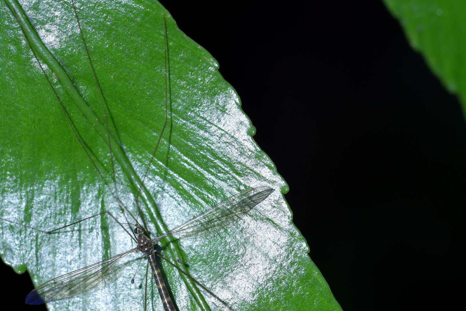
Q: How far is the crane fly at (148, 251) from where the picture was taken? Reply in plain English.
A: From where the picture was taken, the crane fly at (148, 251) is about 7.8 centimeters away.
